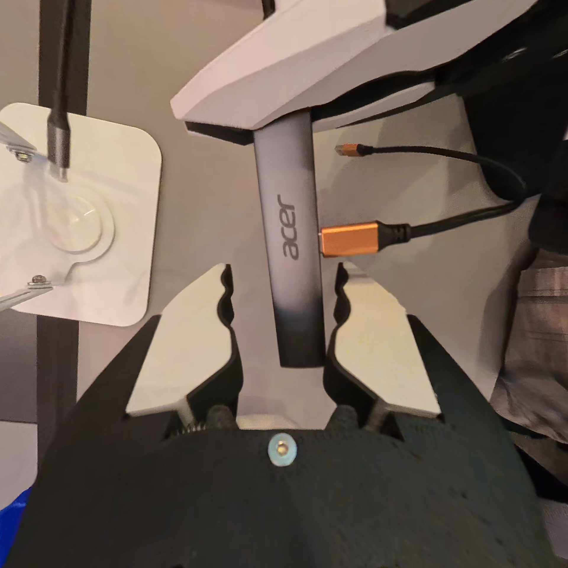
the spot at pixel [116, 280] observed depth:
283 millimeters
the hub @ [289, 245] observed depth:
91 millimeters
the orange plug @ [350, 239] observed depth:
88 millimeters
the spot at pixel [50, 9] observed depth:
238 millimeters
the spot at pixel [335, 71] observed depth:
64 millimeters
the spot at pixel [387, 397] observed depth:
62 millimeters
